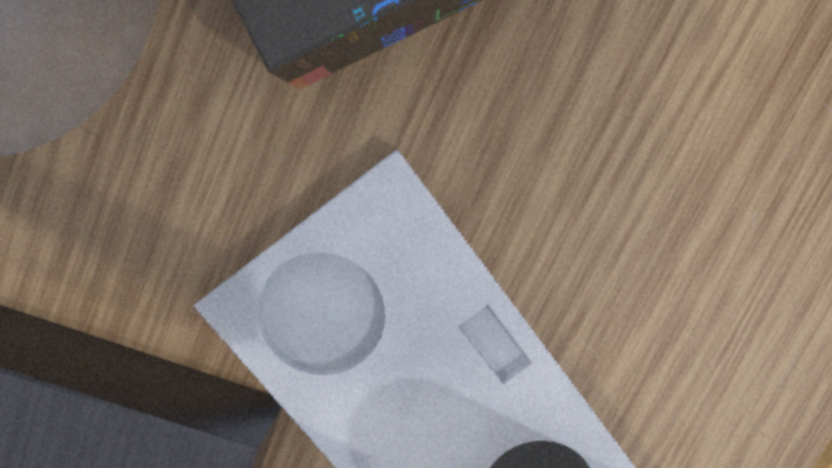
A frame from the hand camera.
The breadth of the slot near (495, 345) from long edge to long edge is 1 cm.
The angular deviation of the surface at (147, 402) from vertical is 0 deg.
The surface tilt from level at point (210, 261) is 0 deg.
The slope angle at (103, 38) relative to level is 90 deg.
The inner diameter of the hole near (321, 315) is 3 cm.
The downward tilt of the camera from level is 83 deg.
